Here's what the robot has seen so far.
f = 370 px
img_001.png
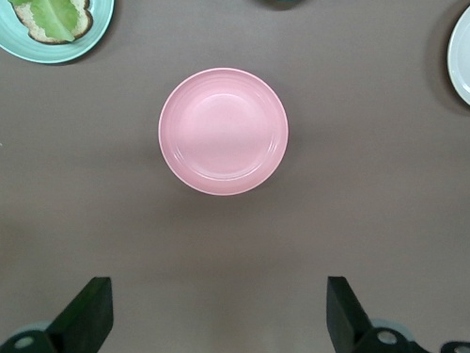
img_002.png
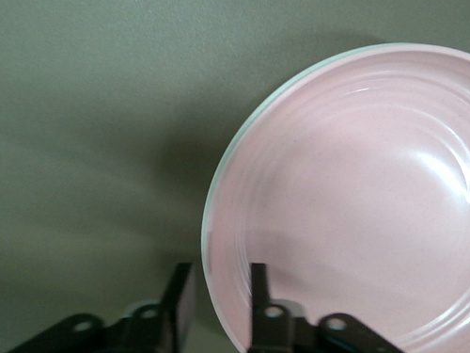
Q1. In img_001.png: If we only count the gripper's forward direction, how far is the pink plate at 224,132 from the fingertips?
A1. Looks like 42.0 cm.

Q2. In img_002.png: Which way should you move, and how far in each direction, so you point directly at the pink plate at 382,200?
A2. Roughly 8.9 cm right and 2.8 cm up.

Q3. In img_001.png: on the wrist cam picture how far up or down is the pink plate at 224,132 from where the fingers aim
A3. 4.9 cm up.

